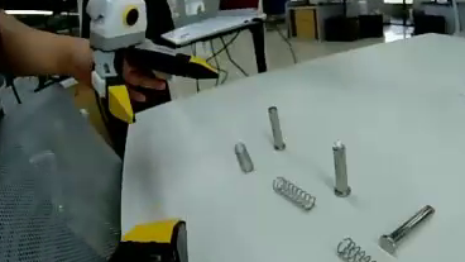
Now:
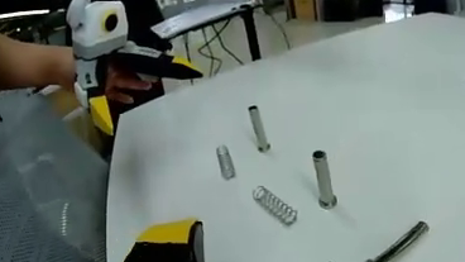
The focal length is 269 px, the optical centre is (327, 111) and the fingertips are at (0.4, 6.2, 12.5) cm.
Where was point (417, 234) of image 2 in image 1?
[425, 214]
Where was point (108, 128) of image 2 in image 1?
[127, 117]
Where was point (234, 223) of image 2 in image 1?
[253, 211]
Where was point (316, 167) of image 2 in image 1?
[335, 160]
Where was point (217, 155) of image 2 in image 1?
[235, 151]
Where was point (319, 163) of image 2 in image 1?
[337, 156]
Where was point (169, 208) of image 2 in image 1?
[187, 198]
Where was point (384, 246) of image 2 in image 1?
[397, 225]
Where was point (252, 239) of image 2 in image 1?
[272, 223]
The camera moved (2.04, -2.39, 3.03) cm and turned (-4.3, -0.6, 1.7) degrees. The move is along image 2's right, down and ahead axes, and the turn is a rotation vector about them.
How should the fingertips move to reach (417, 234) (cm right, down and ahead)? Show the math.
Match in image 1: (425, 214)
Lens distortion: too large to triangulate
Depth ≈ 18.8 cm
Right of the camera ≈ 7.1 cm
Down from the camera ≈ 9.8 cm
Offset = (right, down, depth) − fingertips = (7.1, 9.8, 18.8) − (0.4, 6.2, 12.5) = (6.7, 3.6, 6.3) cm
If I closed now, would that point be between the fingertips? no
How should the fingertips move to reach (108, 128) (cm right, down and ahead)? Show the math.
Match in image 1: (127, 117)
Lens distortion: too large to triangulate
Depth ≈ 21.4 cm
Right of the camera ≈ -23.3 cm
Down from the camera ≈ 1.8 cm
Offset = (right, down, depth) − fingertips = (-23.3, 1.8, 21.4) − (0.4, 6.2, 12.5) = (-23.7, -4.4, 8.9) cm
If I closed now, would that point be between the fingertips? no
